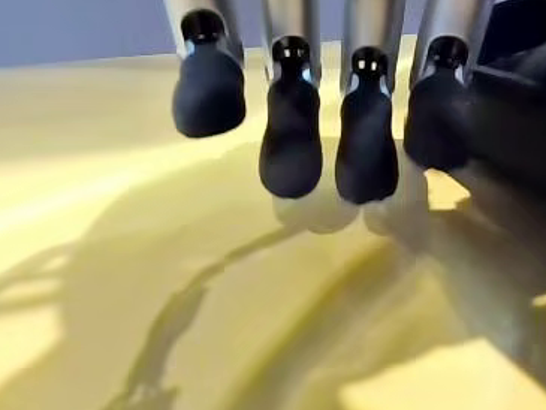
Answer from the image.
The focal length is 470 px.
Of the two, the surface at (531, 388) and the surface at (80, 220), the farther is the surface at (80, 220).
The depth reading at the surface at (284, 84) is 11.5 cm.
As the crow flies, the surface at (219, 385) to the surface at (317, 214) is 5.3 cm.
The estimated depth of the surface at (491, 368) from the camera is 8.3 cm.
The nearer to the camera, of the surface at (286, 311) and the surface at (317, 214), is the surface at (286, 311).
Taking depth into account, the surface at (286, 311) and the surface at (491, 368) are 4.1 cm apart.
